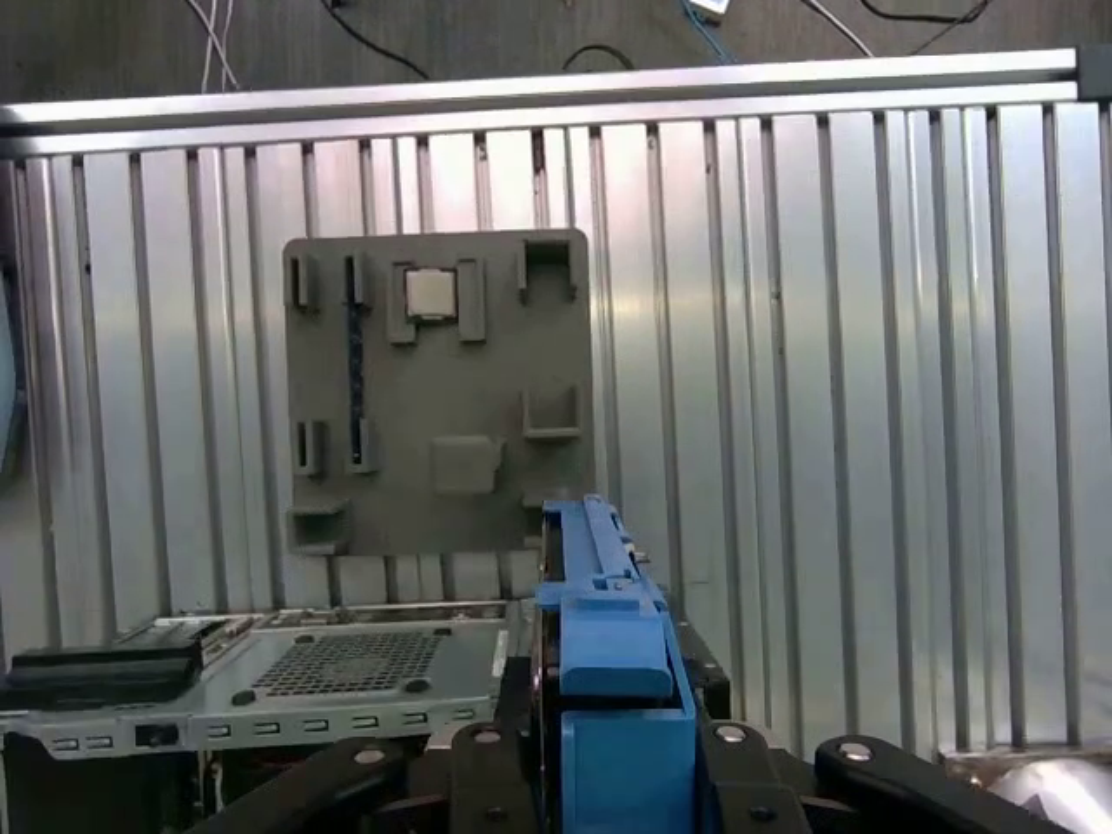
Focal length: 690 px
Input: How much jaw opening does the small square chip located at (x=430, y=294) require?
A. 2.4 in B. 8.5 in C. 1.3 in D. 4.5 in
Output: C.
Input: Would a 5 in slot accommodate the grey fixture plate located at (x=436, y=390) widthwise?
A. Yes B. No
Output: B.
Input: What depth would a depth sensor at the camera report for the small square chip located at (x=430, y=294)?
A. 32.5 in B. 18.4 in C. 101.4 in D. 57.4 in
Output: B.
